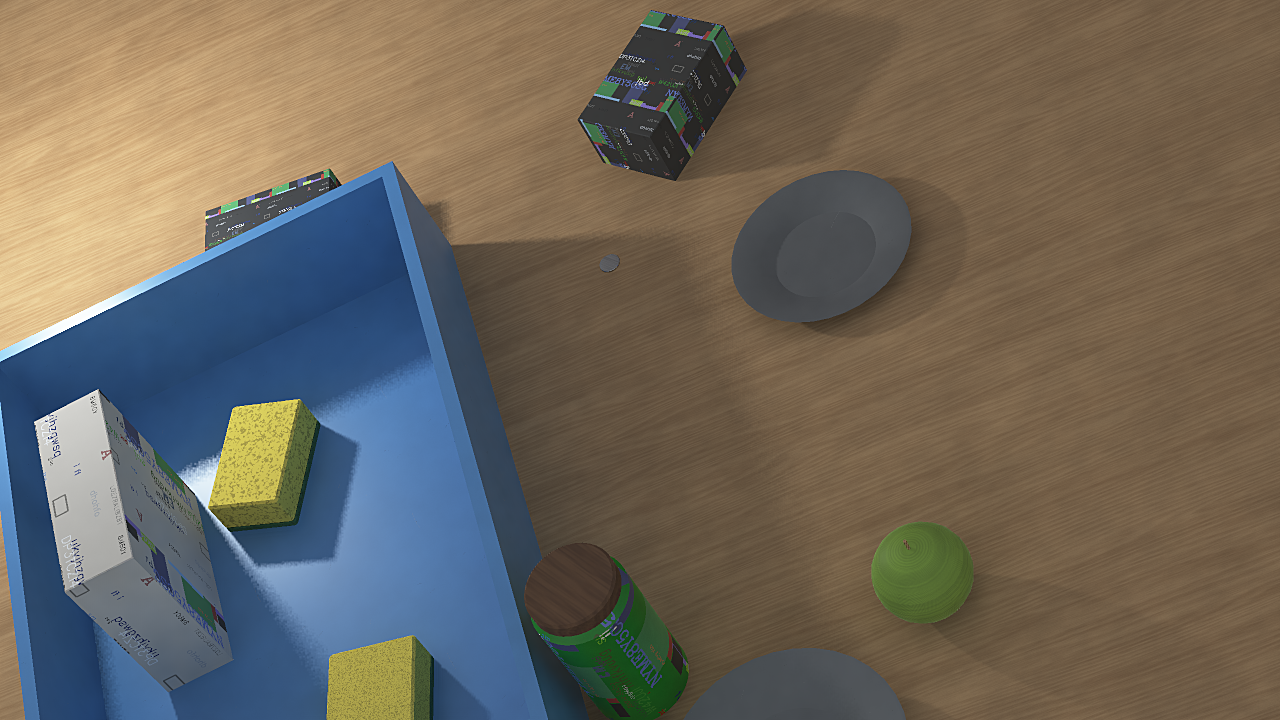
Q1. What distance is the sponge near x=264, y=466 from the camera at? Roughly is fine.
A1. 2.3 m.

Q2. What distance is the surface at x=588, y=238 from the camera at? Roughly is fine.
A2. 2.3 m.

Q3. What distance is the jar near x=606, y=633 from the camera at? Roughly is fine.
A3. 1.9 m.

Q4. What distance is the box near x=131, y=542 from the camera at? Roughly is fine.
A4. 2.1 m.

